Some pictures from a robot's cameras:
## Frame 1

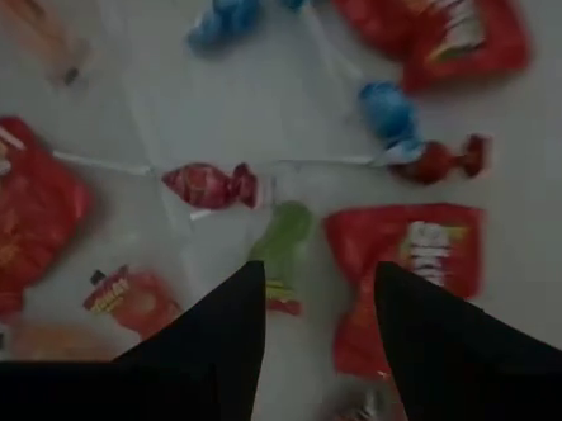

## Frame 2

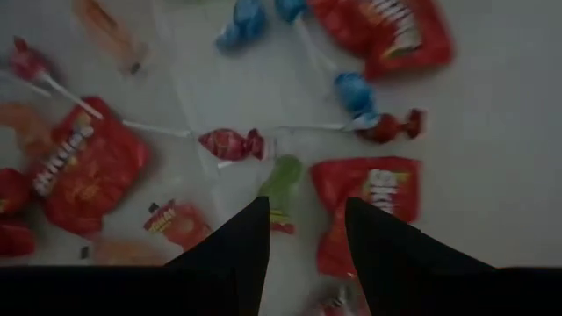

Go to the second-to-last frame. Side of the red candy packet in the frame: right.
